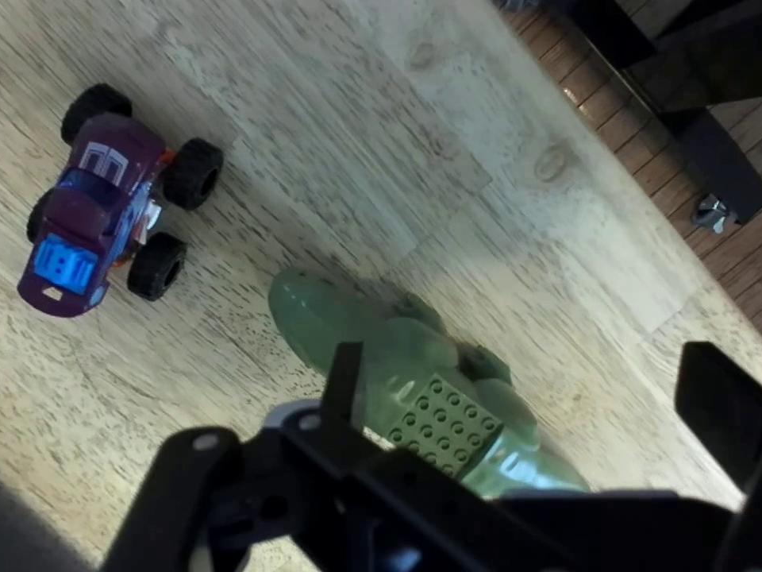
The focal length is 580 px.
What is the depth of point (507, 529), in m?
0.08
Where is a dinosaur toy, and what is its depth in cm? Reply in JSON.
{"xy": [411, 353], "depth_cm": 20.8}
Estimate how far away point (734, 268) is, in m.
1.17
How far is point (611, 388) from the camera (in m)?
0.26
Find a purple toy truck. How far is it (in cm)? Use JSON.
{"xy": [90, 207], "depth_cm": 19.6}
